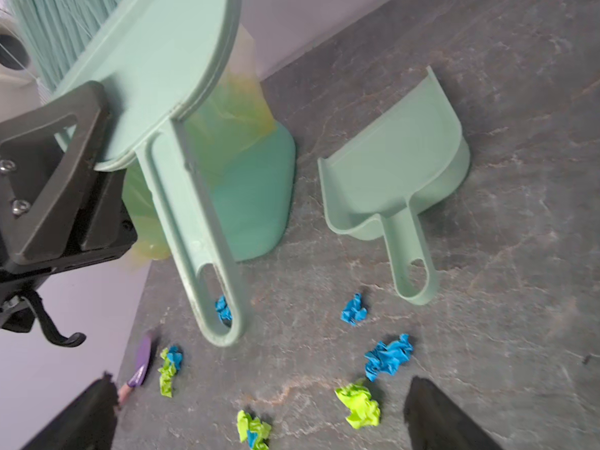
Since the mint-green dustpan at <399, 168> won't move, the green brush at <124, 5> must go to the right in the image to meet it.
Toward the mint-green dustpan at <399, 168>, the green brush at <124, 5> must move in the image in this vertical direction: down.
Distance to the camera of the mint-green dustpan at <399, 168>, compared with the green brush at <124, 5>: farther.
